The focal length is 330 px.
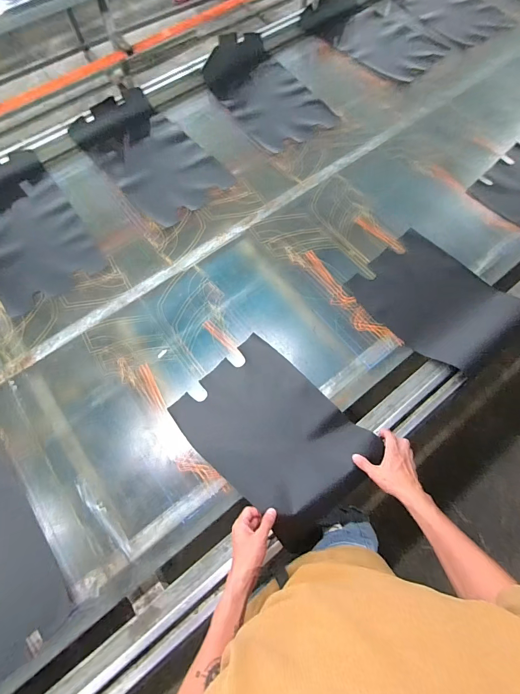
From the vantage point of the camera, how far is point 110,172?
44.59 inches

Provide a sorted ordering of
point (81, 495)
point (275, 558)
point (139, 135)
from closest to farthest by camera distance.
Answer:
1. point (275, 558)
2. point (81, 495)
3. point (139, 135)

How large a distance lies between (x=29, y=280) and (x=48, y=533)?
678 millimetres

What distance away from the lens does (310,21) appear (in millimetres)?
1449

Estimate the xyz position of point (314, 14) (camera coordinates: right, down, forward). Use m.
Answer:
(0.239, -1.458, 1.461)

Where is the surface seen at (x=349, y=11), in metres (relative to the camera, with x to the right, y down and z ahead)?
(0.405, -1.511, 1.502)

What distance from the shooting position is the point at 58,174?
3.715 feet

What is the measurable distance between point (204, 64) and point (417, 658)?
5.660 feet

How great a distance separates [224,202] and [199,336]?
0.480 meters

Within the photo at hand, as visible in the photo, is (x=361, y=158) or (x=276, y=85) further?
(x=276, y=85)

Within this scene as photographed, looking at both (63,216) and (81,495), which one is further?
(63,216)

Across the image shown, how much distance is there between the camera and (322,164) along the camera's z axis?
1.143 m

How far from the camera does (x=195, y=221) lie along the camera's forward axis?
3.434 ft

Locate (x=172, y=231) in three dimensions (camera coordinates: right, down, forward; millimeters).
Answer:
(-269, -355, 1028)

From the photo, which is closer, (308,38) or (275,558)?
(275,558)

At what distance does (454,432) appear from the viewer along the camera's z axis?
163.1 cm

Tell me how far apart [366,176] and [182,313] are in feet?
2.595

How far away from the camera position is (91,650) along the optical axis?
25.82 inches

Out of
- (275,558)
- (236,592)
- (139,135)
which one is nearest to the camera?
(236,592)

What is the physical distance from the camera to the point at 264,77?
133.8 centimetres

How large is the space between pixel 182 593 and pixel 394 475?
0.485m

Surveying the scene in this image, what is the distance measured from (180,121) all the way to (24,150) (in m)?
0.545

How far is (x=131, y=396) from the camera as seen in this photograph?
833 millimetres
